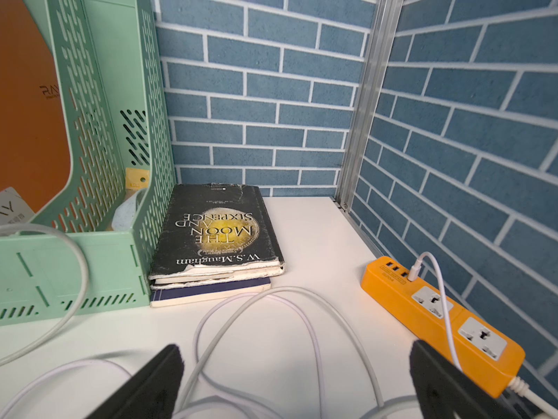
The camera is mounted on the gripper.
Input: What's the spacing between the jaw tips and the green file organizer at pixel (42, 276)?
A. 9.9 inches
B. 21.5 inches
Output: A
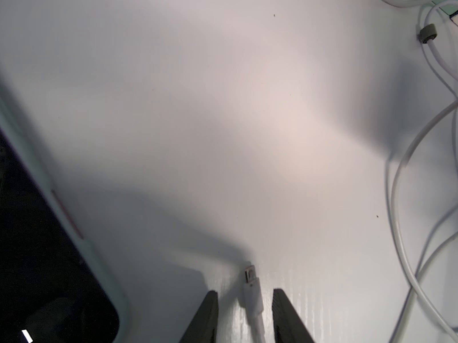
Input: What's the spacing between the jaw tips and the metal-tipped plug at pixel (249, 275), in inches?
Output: 0.4 inches.
